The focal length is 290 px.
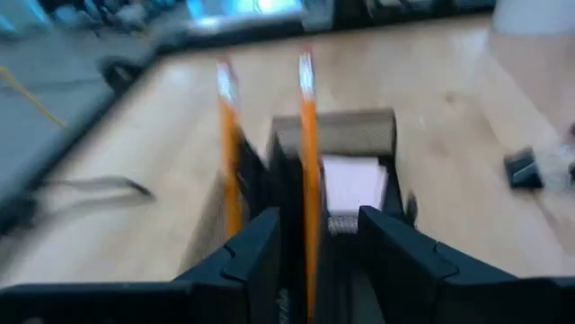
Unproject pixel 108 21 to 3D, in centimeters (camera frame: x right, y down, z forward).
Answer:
(-221.8, -175.6, 351.7)

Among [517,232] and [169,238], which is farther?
[169,238]

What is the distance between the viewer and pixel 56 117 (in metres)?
2.253

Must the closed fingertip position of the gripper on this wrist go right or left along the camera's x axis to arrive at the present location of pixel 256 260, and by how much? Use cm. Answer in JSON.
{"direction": "left", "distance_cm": 1.8}

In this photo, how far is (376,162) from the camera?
0.259 m

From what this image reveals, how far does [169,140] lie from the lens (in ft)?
1.145

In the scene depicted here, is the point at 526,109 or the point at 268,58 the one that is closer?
the point at 526,109

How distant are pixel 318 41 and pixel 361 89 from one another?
166mm

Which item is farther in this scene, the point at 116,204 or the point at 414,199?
the point at 116,204

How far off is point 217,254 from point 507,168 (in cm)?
25.3

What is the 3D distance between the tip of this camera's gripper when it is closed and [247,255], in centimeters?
4.6

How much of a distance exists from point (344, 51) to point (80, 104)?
8.610 feet

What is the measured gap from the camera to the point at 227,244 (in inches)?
2.96

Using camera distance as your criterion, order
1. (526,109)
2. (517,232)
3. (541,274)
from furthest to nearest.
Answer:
(526,109), (517,232), (541,274)

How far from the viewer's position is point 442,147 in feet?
0.875

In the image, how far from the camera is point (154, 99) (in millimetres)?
432

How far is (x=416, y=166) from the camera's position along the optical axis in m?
0.255

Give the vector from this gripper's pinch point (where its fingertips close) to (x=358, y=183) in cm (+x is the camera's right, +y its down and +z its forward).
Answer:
(4.7, -0.4, 13.3)

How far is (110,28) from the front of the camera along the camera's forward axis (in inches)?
141.95

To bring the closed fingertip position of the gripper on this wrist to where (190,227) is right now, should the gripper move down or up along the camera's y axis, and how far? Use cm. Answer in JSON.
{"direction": "down", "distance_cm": 3.4}

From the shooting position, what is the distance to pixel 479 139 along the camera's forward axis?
0.266 metres

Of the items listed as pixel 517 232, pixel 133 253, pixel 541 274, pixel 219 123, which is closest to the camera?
pixel 541 274

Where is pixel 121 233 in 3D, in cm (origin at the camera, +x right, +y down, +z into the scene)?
(-15.0, 6.1, 25.9)

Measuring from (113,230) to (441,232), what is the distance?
0.901 ft

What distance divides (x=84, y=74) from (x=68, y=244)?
3.240 metres

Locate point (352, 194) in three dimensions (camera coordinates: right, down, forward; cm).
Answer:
(5.1, 2.4, 23.4)

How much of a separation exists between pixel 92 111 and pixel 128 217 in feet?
0.757
